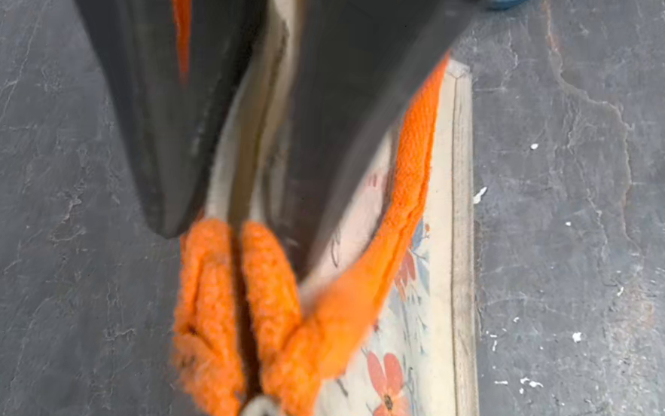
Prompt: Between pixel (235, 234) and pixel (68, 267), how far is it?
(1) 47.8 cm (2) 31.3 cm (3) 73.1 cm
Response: 2

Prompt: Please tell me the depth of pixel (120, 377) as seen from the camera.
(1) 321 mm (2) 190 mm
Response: 1

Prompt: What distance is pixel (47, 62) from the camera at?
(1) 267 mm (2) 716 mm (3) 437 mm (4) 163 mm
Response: 3

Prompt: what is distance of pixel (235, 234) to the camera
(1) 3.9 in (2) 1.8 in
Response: 1

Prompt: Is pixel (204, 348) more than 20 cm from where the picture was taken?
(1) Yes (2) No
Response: 2

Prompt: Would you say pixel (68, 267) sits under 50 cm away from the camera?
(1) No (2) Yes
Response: 2

